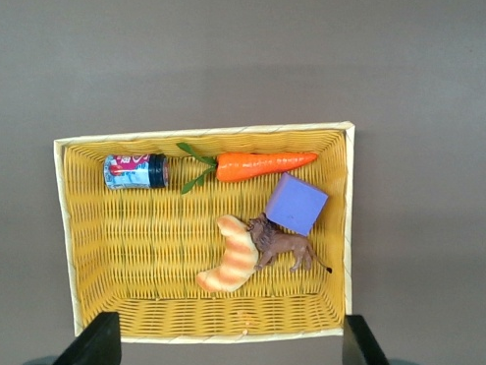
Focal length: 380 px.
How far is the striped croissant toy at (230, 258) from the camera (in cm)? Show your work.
Actual size ≈ 10.4 cm
Edge pixels: (219, 291), (243, 223)
Size in pixels = sqrt((243 - 219)^2 + (291 - 223)^2) = 72 px
Distance = focal length * actual size / size in pixels = 380 * 10.4 / 72 = 54.9 cm
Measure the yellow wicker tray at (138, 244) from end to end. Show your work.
Actual size ≈ 38.3 cm
Edge pixels: (66, 244), (350, 228)
Size in pixels = sqrt((350 - 66)^2 + (244 - 228)^2) = 284 px
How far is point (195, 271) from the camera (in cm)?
57.4
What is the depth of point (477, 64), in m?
0.536
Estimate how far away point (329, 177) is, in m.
0.535
